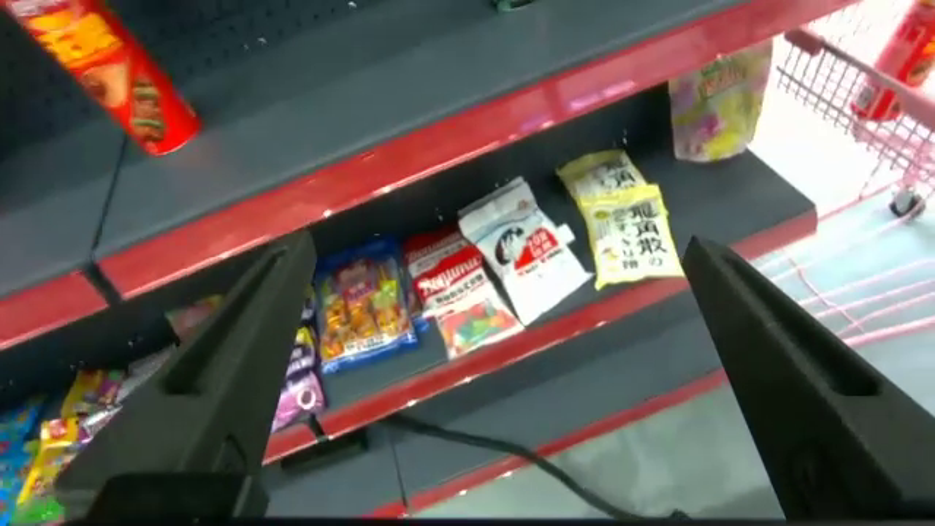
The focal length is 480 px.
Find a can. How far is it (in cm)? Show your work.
Position in the image: (73, 27)
Opposite edges: (81, 84), (131, 35)
Size in the image = √((131 − 81)² + (84 − 35)²) = 70 px
True size ≈ 6.7 cm
Distance from the camera = focal length × true size ÷ size in the image = 480 × 6.7 ÷ 70 = 45.9 cm
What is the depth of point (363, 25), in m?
0.594
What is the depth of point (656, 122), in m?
0.922
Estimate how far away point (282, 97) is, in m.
0.530
